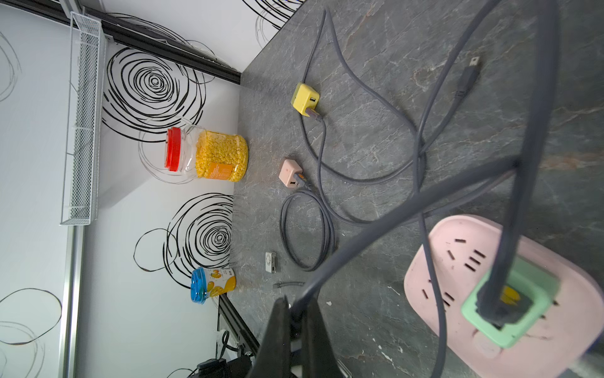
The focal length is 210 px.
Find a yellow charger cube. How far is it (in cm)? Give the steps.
Pixel: (305, 99)
Edges: (293, 94), (316, 105)
Size in pixels = √((316 - 293)² + (105 - 94)²) = 25 px
Actual size ≈ 4.7 cm
Distance from the camera = focal length × actual size / size in pixels = 210 × 4.7 / 25 = 39.5 cm
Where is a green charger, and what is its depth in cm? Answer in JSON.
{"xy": [529, 293], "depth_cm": 11.0}
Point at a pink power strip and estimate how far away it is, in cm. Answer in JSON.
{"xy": [464, 237], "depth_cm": 16.9}
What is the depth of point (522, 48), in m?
0.169
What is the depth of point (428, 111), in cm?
22.4
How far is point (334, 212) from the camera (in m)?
0.323
